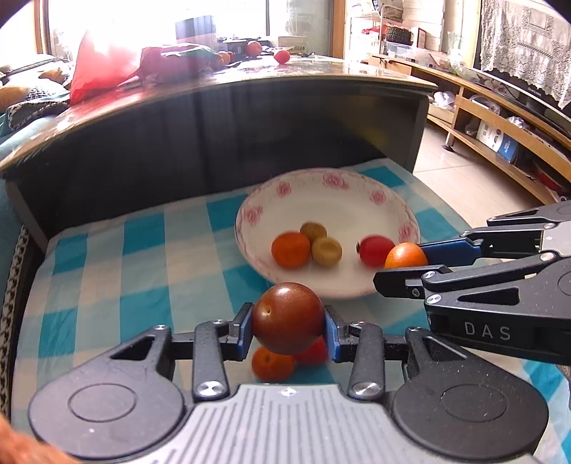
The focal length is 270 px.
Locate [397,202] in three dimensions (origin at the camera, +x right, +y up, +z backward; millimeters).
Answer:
(121, 50, -274)

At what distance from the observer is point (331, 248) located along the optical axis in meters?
0.235

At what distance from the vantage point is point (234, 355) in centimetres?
10.1

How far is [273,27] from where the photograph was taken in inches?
75.41

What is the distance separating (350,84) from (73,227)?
41.8 cm

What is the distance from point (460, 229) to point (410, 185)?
10.3cm

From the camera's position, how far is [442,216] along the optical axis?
306 mm

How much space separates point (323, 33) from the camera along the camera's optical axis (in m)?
2.079

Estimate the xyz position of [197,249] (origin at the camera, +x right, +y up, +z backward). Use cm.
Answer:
(-9.7, -0.2, -27.4)

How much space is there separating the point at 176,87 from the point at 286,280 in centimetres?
24.5

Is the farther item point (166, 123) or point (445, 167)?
point (445, 167)

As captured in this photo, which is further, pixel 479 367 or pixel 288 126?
pixel 288 126

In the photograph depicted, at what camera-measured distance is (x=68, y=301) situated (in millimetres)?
213

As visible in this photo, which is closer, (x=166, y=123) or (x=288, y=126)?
(x=166, y=123)

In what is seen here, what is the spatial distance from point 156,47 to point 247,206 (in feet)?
0.806

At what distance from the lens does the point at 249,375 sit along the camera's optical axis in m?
0.186

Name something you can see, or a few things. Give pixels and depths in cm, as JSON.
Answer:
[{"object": "checkered cloth", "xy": [143, 271], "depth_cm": 24.9}, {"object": "plate", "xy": [357, 214], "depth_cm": 29.4}]

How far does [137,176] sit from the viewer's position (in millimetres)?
277
